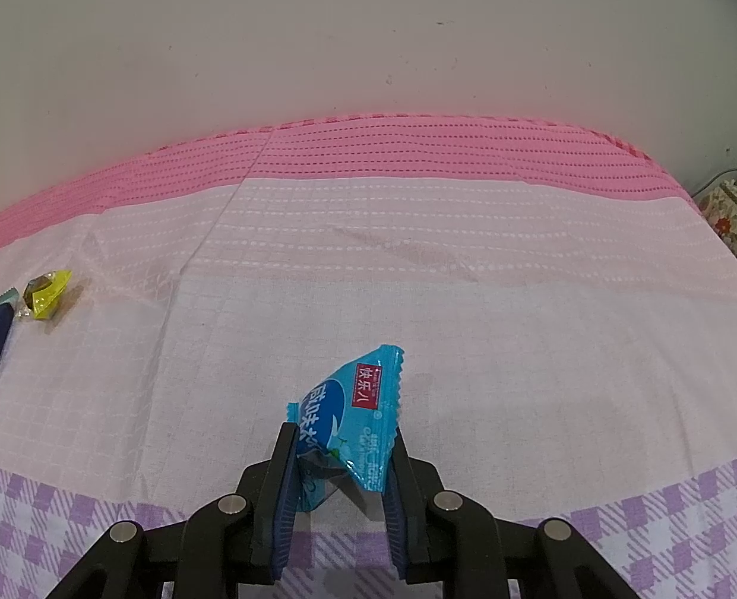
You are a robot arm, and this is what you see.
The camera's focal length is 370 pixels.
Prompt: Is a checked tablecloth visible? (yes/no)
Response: Yes.

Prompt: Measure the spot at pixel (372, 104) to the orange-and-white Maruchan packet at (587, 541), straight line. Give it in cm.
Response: Not in view.

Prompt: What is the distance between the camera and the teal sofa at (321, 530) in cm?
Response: No teal sofa visible.

